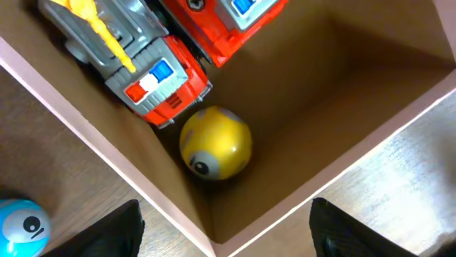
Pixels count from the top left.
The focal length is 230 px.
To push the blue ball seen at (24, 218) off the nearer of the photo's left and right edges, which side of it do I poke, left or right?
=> Right.
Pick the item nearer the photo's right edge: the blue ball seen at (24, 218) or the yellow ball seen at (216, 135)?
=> The yellow ball.
